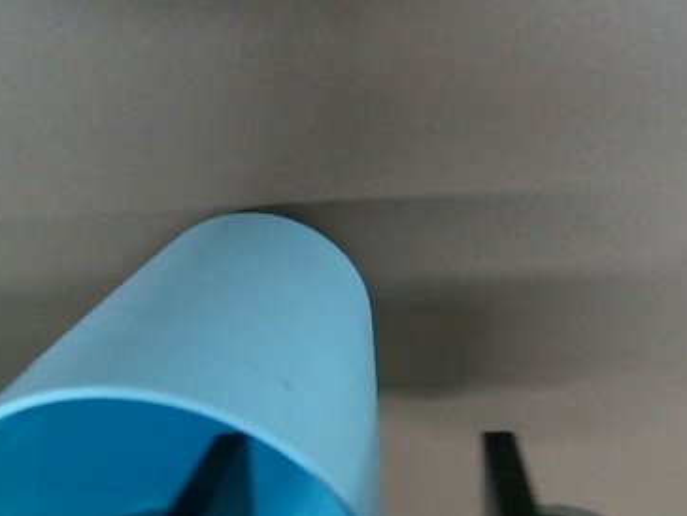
Question: Say which is more distant from the camera: the surface at <346, 431> or the surface at <661, 412>.
Answer: The surface at <661, 412>

Question: Which object has the greater depth, the cup near <212, 346> or the surface at <201, 242>?
Answer: The surface at <201, 242>

Question: Tell me how far into the scene the surface at <59, 511> sits, measured from the camera.
Answer: 156 millimeters

Question: When you look at this photo, can you tell me which of the two, the surface at <586, 397> or the surface at <180, 275>, is positioned farther away from the camera that took it?
Answer: The surface at <586, 397>

Question: What's the camera's distance to the surface at <250, 201>?
Answer: 182 millimeters

Question: Tell me how far it is between the surface at <180, 275> and the cup near <212, 346>.
Answer: 28 millimeters

